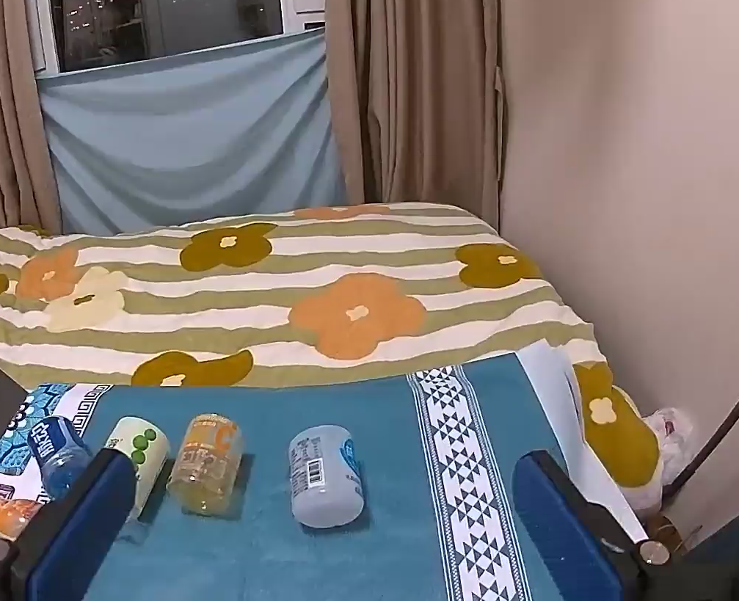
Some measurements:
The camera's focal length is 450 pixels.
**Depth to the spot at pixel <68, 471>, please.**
33.7 centimeters.

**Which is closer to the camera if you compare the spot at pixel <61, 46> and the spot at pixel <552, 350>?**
The spot at pixel <552, 350>.

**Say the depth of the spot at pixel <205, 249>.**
118.2 centimeters.

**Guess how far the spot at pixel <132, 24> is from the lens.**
124.2 centimeters.

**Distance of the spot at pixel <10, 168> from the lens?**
120.3 centimeters.

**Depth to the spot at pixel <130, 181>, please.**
149.3 centimeters.

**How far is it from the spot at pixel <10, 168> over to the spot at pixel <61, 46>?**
50.2 centimeters.

